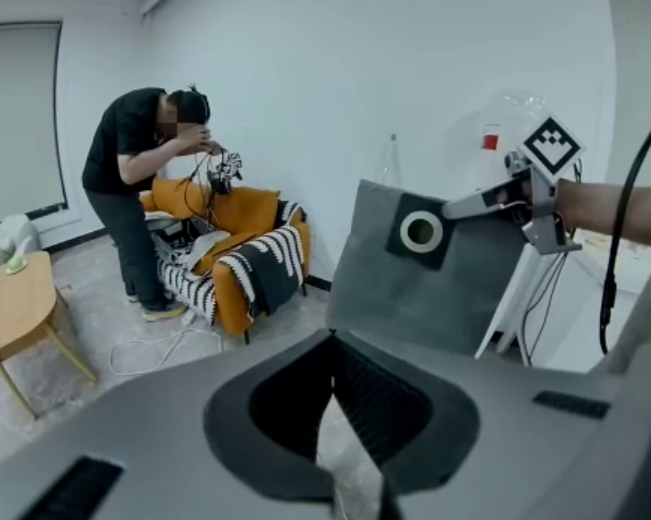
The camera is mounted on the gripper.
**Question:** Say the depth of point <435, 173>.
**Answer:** About 1.010 m.

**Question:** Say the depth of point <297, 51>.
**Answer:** About 1.003 m.

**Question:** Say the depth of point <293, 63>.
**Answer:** About 1.050 m.

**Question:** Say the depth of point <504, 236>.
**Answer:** About 0.257 m.

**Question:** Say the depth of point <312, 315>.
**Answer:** About 1.477 m.

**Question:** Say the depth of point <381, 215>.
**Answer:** About 0.334 m.

